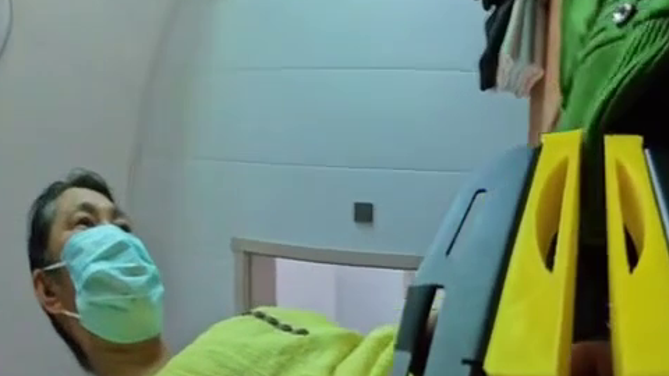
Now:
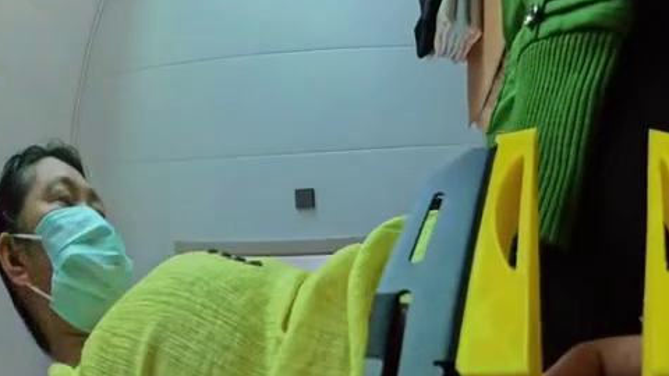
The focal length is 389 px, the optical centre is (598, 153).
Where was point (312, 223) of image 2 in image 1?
[370, 236]
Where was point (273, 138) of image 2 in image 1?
[337, 151]
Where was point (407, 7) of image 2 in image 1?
[474, 36]
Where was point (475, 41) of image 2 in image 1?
[538, 78]
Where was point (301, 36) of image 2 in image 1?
[371, 54]
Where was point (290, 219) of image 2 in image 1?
[348, 230]
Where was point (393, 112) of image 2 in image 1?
[457, 136]
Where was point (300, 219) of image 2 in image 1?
[357, 231]
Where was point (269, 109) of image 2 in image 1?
[335, 122]
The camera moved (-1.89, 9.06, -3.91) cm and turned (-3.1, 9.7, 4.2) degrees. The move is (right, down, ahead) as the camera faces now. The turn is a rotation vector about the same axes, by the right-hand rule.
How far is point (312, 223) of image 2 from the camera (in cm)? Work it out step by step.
In image 1: (370, 236)
Lens distortion: too large to triangulate
Estimated depth ≈ 167.5 cm
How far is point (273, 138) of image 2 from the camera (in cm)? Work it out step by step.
In image 1: (337, 151)
Lens distortion: too large to triangulate
Estimated depth ≈ 164.8 cm
